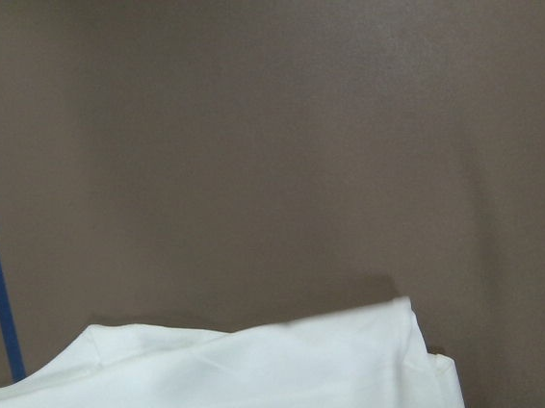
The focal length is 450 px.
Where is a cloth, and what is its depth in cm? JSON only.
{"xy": [327, 384], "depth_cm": 24.6}
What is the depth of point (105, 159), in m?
0.28
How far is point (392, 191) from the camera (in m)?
0.25
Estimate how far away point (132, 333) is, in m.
0.27
